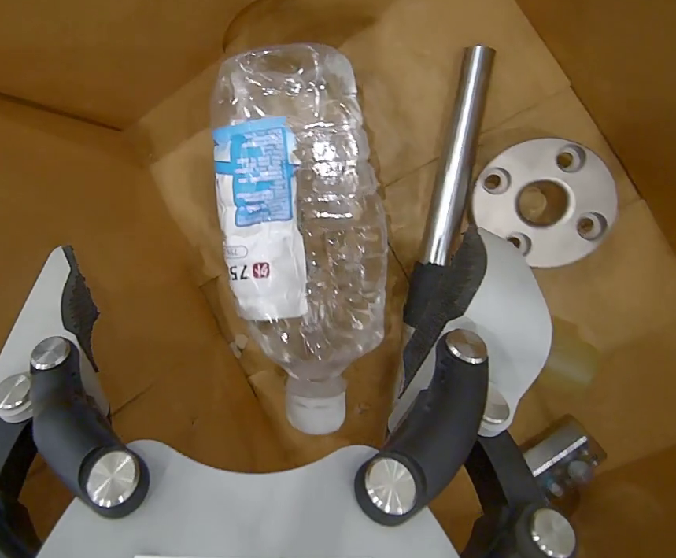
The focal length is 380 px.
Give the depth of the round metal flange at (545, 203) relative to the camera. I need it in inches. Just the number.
8

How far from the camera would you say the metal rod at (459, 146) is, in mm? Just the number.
190

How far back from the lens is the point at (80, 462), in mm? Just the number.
67

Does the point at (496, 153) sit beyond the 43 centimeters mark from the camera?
no

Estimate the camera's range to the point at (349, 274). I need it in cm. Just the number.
18

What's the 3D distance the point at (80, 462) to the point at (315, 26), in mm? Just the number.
218

